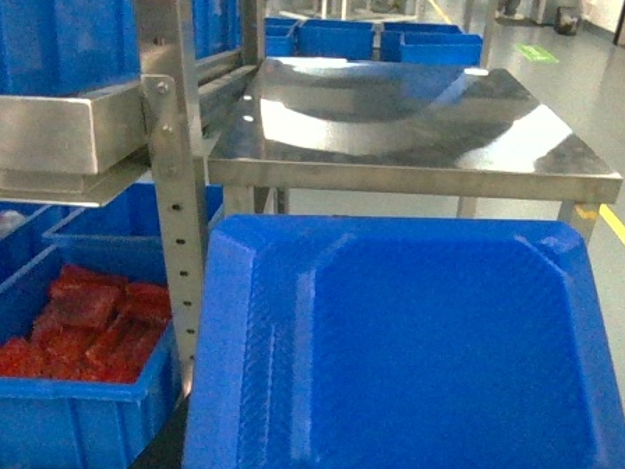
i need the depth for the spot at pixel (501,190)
75.3 cm
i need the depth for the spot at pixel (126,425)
78.0 cm
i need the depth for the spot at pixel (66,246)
119.5 cm
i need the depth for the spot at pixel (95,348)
96.3 cm
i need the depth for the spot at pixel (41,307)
112.0 cm
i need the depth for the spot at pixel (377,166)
75.3 cm
